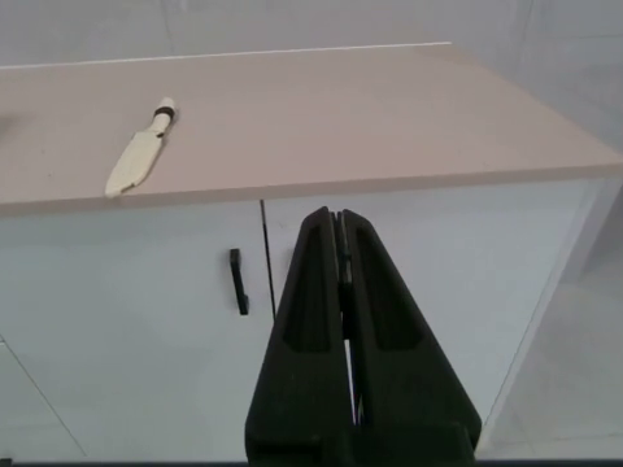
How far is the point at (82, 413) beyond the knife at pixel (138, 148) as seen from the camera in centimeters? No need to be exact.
28 centimeters.
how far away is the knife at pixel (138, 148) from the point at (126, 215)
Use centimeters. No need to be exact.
9 centimeters.
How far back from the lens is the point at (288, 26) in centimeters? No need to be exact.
94 centimeters.
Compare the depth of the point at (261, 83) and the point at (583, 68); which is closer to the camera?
The point at (261, 83).
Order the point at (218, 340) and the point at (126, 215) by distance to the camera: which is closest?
The point at (126, 215).
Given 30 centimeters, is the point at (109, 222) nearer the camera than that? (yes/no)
No.
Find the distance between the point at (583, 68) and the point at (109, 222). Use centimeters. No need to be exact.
118 centimeters.
